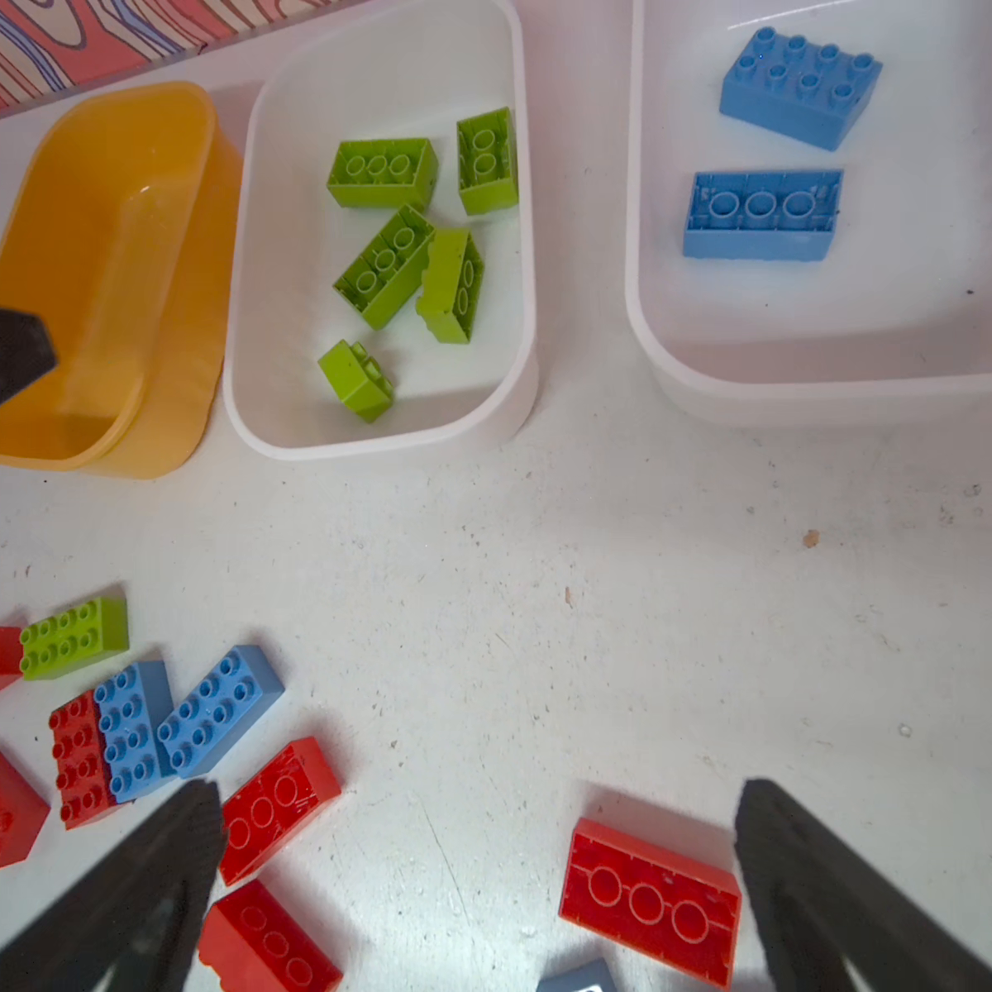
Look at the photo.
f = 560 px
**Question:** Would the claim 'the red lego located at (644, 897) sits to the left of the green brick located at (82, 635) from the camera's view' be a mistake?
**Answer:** yes

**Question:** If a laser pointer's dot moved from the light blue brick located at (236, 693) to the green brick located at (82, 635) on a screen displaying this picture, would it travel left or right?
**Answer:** left

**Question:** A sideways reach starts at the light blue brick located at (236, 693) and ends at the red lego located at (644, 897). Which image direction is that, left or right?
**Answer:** right

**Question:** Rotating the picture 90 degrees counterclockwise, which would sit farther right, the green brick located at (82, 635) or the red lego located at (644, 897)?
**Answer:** the red lego

